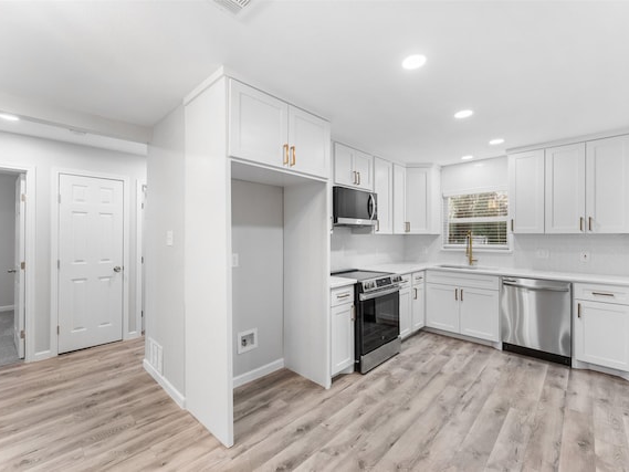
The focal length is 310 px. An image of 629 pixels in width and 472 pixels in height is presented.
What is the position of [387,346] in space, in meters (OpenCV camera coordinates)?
(0.81, 1.22, 3.42)

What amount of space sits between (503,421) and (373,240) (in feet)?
8.86

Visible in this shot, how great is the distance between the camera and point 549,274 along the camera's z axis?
136 inches

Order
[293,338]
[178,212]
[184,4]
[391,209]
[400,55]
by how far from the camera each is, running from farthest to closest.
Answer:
[391,209], [293,338], [178,212], [400,55], [184,4]

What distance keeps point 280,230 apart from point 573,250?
3.50 m

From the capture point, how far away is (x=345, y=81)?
219 centimetres

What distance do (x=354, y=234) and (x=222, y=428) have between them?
2.75 metres

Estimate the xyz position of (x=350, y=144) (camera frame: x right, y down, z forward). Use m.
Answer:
(0.43, -1.08, 3.64)

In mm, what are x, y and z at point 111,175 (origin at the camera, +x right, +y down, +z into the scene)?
(-2612, -782, 4048)

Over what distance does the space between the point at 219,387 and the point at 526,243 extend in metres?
4.03

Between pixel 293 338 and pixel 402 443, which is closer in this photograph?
pixel 402 443

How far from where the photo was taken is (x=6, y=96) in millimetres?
2407

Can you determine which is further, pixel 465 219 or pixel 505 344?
pixel 465 219

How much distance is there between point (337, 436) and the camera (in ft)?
7.07

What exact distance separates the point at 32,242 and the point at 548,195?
588cm

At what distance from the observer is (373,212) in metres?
3.71

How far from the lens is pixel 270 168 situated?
91.4 inches

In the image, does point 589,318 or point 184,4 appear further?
point 589,318

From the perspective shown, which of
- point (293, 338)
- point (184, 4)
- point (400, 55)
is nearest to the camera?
point (184, 4)

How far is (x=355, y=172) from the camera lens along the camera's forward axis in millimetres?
3675

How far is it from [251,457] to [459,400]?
68.3 inches

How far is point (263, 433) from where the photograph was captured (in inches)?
86.5

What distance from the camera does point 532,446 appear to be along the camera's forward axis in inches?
79.7
